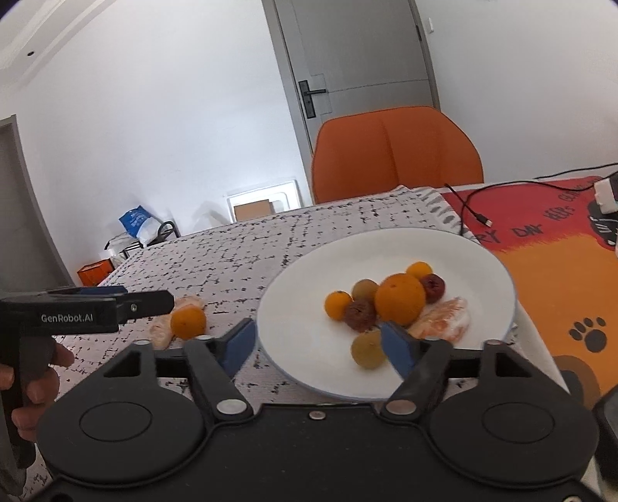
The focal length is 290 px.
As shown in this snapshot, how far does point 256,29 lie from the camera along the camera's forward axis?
129.9 cm

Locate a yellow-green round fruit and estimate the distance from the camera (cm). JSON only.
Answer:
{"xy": [368, 350], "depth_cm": 18.5}

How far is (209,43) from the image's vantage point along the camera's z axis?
1.333m

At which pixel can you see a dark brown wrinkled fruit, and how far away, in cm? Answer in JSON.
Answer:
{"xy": [360, 315], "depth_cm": 21.9}

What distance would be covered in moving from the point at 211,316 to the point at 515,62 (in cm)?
110.3

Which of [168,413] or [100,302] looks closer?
[168,413]

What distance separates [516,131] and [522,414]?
1123mm

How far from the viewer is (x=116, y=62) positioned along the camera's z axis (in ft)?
4.362

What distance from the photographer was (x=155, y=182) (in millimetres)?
1773

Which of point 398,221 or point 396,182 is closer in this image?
point 398,221

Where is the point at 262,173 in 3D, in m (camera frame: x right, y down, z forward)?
(-0.347, -0.510, 1.734)

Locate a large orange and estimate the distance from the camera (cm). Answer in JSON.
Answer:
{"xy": [399, 298], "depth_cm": 20.8}

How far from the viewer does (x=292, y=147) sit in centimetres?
165.4

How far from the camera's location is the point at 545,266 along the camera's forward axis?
0.799 ft

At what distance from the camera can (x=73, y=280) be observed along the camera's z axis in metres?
2.073

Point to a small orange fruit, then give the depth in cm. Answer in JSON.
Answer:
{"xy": [338, 305], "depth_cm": 24.0}

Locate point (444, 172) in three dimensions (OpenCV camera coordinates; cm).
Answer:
(35.2, -22.9, 72.5)

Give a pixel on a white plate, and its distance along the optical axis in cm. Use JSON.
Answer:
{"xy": [386, 247], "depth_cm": 29.5}

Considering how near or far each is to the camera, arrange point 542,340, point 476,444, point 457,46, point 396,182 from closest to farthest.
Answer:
point 476,444 < point 542,340 < point 396,182 < point 457,46

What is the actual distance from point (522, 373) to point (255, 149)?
179.6cm

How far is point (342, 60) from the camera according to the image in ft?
4.536

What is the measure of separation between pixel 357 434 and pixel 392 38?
6.064 ft

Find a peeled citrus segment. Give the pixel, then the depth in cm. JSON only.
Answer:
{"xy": [444, 321], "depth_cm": 18.6}
